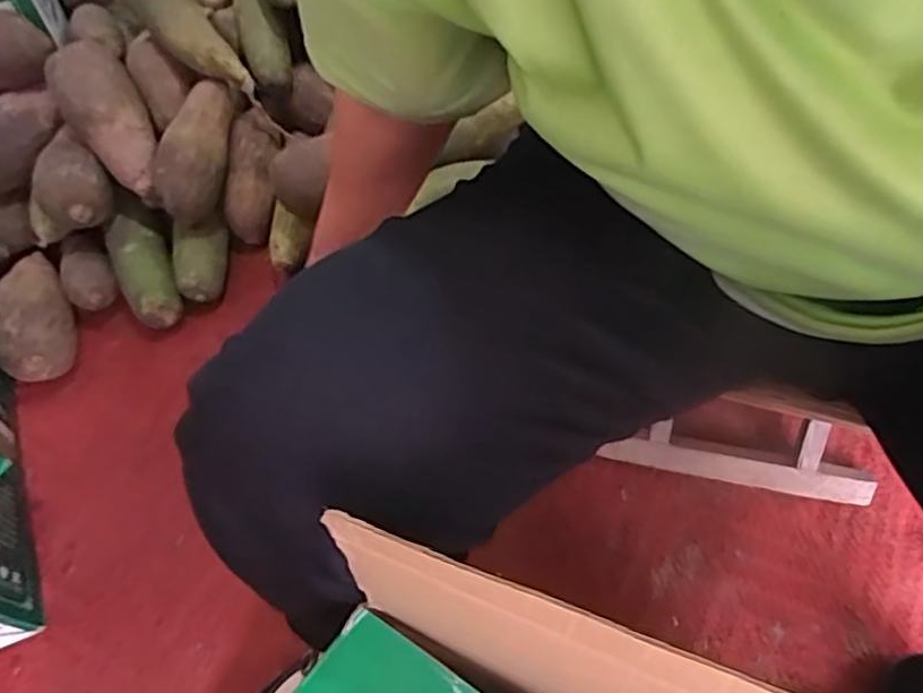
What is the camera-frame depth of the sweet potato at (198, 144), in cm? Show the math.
Edge pixels: (205, 79), (178, 225)
Real span across the view: about 15.7 cm
Span in the image = sqrt((205 - 178)^2 + (225 - 79)^2) = 148 px
Focal length: about 700 px
Depth = focal length * real span / span in the image = 700 * 15.7 / 148 = 74.3 cm
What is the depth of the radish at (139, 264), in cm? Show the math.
Edge pixels: (121, 212), (154, 330)
Real span across the view: about 13.3 cm
Span in the image = sqrt((154 - 121)^2 + (330 - 212)^2) = 123 px
Depth = focal length * real span / span in the image = 700 * 13.3 / 123 = 75.7 cm
